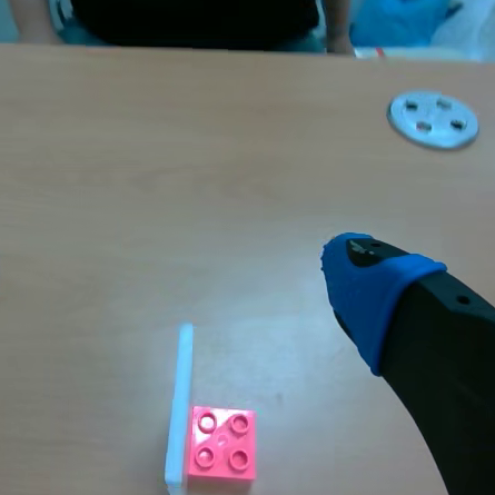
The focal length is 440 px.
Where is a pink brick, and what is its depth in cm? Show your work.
Pixel: (223, 443)
Edge pixels: (219, 478), (224, 409)
Span in the image = sqrt((224 - 219)**2 + (478 - 409)**2) = 69 px
True span ~ 3.1 cm
Depth = focal length * true span / span in the image = 440 * 3.1 / 69 = 19.8 cm
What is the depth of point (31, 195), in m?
0.334
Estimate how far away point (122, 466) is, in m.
0.224
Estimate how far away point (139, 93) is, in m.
0.415
